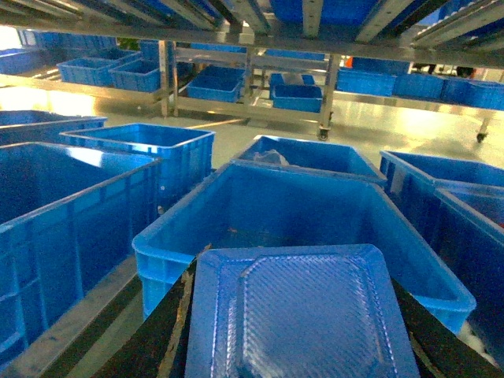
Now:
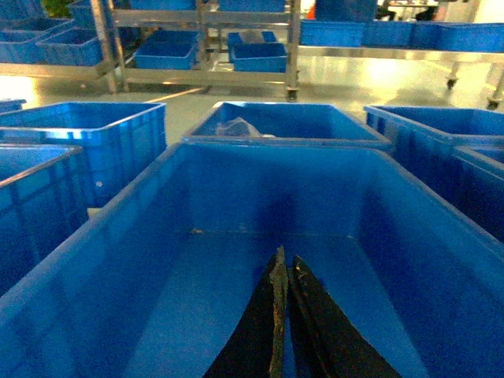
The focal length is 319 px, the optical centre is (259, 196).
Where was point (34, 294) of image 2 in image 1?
[164, 226]
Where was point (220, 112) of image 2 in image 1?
[258, 143]
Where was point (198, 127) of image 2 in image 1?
[242, 153]
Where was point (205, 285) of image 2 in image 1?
hidden
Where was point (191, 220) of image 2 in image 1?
[229, 222]
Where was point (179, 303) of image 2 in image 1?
hidden
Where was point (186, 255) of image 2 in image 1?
[223, 245]
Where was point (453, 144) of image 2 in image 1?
[435, 186]
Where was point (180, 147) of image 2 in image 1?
[230, 166]
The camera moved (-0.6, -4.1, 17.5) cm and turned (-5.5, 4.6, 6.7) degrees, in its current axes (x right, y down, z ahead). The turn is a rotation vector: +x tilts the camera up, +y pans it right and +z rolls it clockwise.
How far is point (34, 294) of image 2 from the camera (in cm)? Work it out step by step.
In image 1: (164, 226)
Lens distortion: small
Corrected for the turn = (164, 226) rotated by (5.5, -4.6, -6.7) degrees = (139, 208)
Parallax in x = 139 - 34 = 105 px
Pixels from centre = 139 - 259 = -120 px
Depth = (focal length * move right - pixels from centre * move ahead) / parallax = (319 * (-0.6) - (-120) * 17.5) / 105 = (-191.4 - (-2100)) / 105 = 1908.6 / 105 = 18.2 cm
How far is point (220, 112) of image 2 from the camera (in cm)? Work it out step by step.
In image 1: (258, 143)
Lens distortion: small
Corrected for the turn = (258, 143) rotated by (5.5, -4.6, -6.7) degrees = (224, 113)
Parallax in x = 224 - 220 = 4 px, too small to triangulate
Depth by eye: about 86.7 cm
